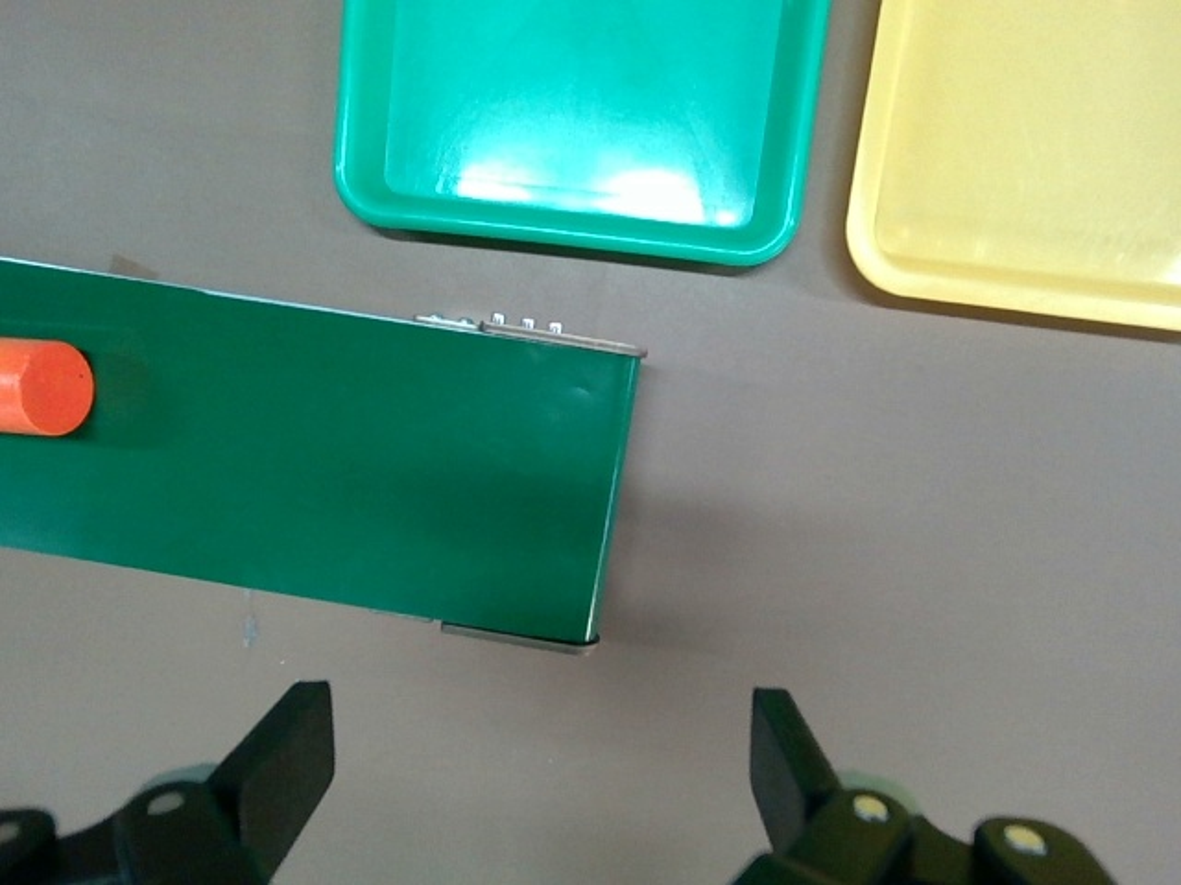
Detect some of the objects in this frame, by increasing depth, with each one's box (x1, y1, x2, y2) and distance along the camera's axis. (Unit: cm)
orange cylinder: [0, 337, 94, 437], 33.3 cm
green plastic tray: [0, 262, 640, 645], 35.5 cm
yellow plastic tray: [847, 0, 1181, 330], 38.7 cm
green plastic tray: [336, 0, 829, 266], 39.5 cm

